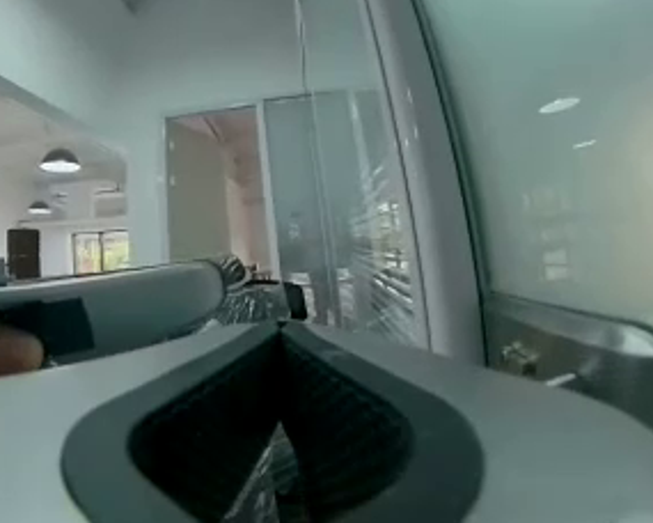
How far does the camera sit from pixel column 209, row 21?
In camera coordinates, pixel column 209, row 21 has a depth of 259.7 cm.

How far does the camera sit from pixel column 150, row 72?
In camera coordinates, pixel column 150, row 72 has a depth of 270.2 cm.

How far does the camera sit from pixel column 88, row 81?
In camera coordinates, pixel column 88, row 81 has a depth of 232.6 cm.

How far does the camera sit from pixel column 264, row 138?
In camera coordinates, pixel column 264, row 138 has a depth of 277.0 cm.

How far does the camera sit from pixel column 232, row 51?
In camera coordinates, pixel column 232, row 51 has a depth of 265.2 cm.

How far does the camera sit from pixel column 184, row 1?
In camera coordinates, pixel column 184, row 1 has a depth of 255.1 cm.

